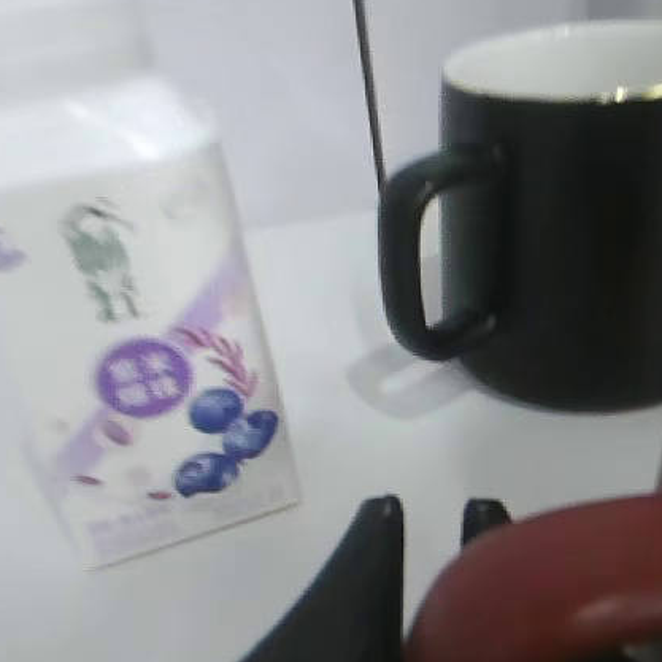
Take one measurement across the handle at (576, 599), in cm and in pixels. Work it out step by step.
True size ≈ 1.3 cm
Edge pixels: (544, 516), (598, 654)
Size in pixels = √((598 − 544)² + (654 − 516)²) = 148 px
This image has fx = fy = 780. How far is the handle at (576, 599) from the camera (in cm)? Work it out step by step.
Depth = focal length × true size / size in pixels = 780 × 1.3 / 148 = 6.9 cm
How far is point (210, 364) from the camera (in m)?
0.169
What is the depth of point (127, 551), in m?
0.185
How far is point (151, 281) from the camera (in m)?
0.156
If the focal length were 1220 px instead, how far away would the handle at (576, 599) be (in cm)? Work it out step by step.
Depth = focal length × true size / size in pixels = 1220 × 1.3 / 148 = 10.7 cm
